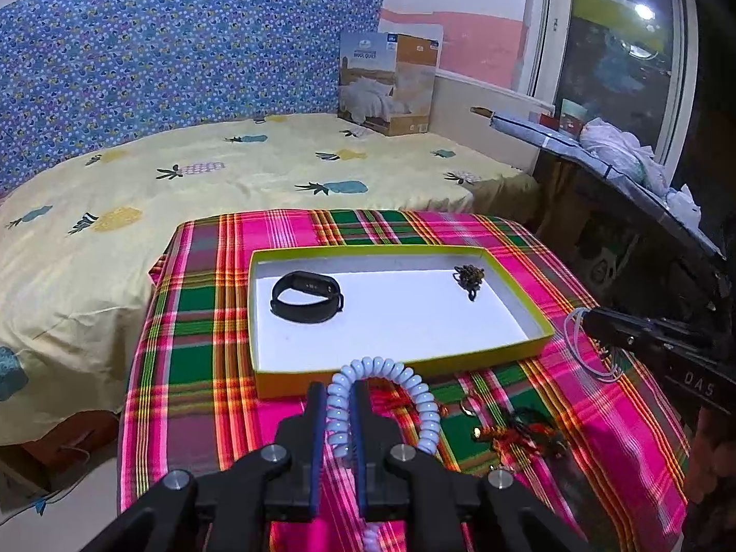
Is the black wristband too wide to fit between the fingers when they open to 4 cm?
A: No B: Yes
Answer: B
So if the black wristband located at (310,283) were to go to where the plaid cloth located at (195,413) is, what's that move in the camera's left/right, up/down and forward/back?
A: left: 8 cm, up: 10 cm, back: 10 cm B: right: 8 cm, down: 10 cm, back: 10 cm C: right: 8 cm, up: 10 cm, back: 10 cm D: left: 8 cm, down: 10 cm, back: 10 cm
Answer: D
